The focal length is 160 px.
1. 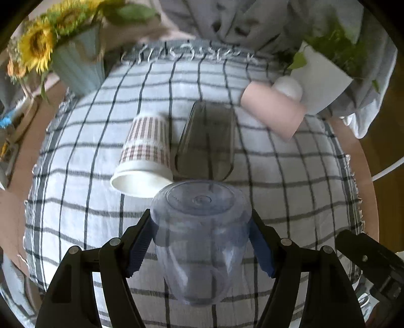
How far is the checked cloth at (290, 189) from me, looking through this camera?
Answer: About 21.4 cm.
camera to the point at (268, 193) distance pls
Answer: About 20.8 cm.
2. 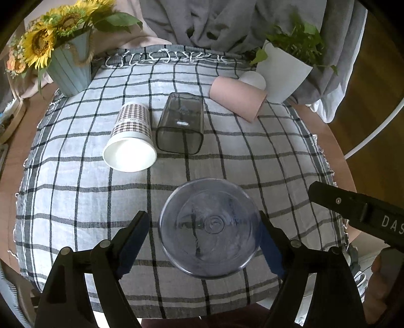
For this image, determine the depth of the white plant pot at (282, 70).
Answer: About 27.0 cm.
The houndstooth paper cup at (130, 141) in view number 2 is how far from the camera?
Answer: About 16.6 cm.
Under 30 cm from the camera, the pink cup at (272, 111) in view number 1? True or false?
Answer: True.
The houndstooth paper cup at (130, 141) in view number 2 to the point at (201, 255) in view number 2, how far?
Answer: About 14.5 cm.
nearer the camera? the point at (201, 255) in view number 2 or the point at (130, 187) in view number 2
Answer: The point at (201, 255) in view number 2.
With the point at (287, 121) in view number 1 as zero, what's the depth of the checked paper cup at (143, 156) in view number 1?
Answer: About -5.9 cm.
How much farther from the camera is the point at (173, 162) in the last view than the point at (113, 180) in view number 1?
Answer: 9.2 cm.
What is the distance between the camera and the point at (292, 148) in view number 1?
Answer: About 24.5 cm.
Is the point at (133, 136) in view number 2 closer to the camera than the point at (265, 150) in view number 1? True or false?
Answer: True.
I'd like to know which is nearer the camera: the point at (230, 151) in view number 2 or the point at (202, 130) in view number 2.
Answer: The point at (202, 130) in view number 2.
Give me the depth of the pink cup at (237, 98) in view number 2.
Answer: About 26.5 cm.
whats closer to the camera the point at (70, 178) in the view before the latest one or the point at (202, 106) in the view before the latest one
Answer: The point at (70, 178) in the view before the latest one.
